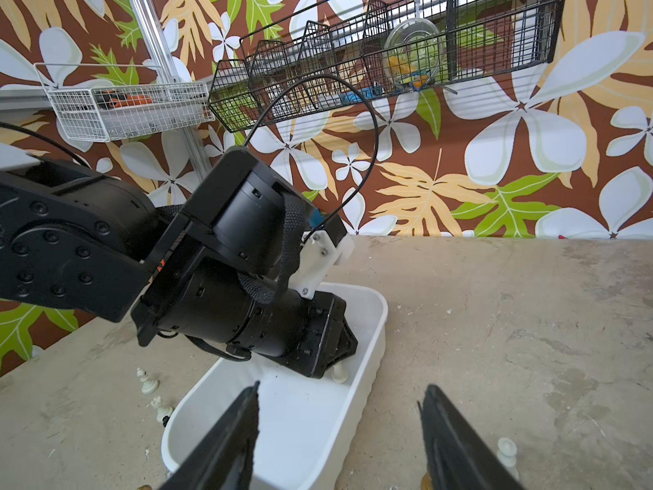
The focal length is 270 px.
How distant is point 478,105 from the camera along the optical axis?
0.484 meters

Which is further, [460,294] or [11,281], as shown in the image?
[460,294]

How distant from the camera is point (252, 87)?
0.622m

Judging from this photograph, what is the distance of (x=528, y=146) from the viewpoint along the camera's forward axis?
0.476 m

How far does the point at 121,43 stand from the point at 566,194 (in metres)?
1.001

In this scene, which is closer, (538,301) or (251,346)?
(251,346)

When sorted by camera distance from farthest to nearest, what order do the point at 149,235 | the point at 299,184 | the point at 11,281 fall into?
the point at 299,184 > the point at 149,235 > the point at 11,281

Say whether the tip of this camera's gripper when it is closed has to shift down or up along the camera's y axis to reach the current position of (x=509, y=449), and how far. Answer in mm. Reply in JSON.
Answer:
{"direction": "down", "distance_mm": 93}

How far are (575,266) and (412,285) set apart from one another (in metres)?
0.247

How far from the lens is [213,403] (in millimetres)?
299

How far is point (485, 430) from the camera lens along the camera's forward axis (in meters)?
0.249

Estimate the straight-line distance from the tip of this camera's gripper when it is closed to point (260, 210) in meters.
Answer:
0.116

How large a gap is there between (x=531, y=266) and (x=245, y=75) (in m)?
0.670

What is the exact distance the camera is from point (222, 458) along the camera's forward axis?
68 mm

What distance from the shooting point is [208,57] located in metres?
0.693

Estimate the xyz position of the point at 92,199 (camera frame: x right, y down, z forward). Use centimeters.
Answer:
(-12.6, -2.3, 15.4)

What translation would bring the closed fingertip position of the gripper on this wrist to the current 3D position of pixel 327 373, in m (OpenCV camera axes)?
(-0.003, 0.098, 0.246)

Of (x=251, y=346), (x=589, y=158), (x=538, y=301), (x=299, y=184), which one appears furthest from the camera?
(x=299, y=184)

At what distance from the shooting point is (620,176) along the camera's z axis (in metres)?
0.436

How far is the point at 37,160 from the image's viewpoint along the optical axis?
16.5cm

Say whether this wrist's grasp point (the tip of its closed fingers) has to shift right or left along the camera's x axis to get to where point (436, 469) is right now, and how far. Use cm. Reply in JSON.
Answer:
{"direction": "right", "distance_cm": 2.8}

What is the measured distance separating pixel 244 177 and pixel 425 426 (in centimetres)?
15.2

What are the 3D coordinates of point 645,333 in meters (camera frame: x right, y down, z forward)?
(0.355, 0.092, 0.290)

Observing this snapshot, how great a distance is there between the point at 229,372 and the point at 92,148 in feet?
2.040

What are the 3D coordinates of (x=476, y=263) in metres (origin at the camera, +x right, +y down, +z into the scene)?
(0.263, 0.030, 0.471)

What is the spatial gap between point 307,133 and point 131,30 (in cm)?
48.2

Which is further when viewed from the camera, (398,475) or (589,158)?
(589,158)
